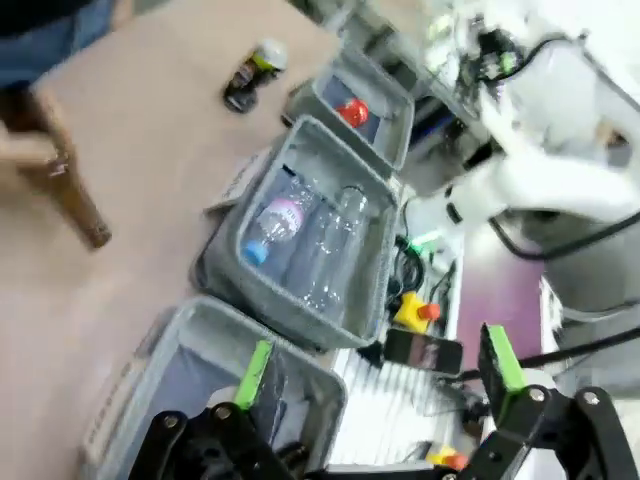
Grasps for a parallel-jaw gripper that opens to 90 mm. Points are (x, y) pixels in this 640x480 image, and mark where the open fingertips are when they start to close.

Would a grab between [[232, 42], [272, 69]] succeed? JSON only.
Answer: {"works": false, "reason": "finger_hits_object"}

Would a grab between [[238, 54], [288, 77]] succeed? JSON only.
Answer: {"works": true}

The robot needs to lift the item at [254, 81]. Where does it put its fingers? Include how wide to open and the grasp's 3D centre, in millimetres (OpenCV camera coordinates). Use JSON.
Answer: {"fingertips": [[244, 50], [284, 78]], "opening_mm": 76, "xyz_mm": [-85, -275, 501]}

